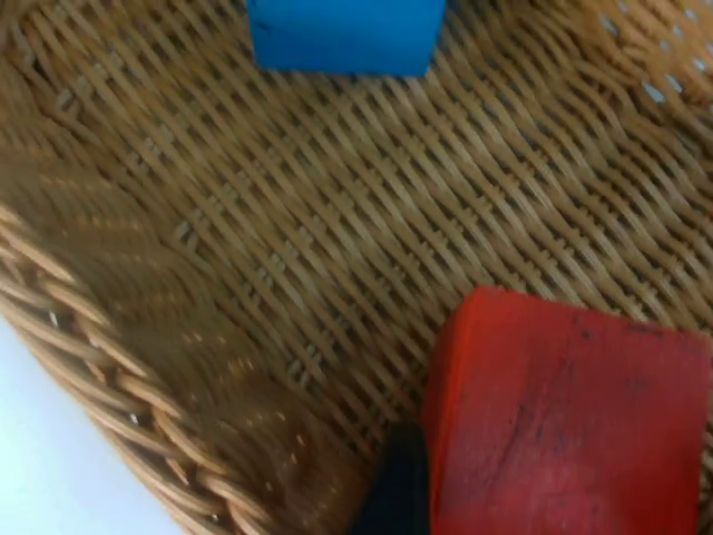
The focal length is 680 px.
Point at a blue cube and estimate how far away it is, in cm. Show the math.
Location: (340, 32)
Edge pixels: (251, 38), (437, 38)
Span in pixels = 437 - 251 = 186 px
Actual span ≈ 4.9 cm
Depth = focal length · actual span / span in pixels = 680 · 4.9 / 186 = 17.9 cm
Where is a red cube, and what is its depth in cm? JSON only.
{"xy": [568, 425], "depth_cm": 13.0}
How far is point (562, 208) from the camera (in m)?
0.195
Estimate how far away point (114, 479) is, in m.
0.183
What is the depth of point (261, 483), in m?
0.129
